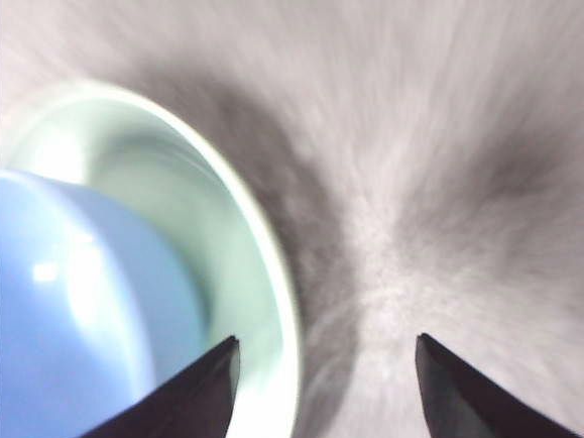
Along the gripper's pointing direction, the green plate located at <252, 274> lies ahead of the fingertips by 4.9 cm.
Measured at the fingertips, my distance to the blue bowl located at <77, 323> is 14.5 cm.
The lateral move that lines the hand up with the green plate located at <252, 274> is 2.8 cm to the left.
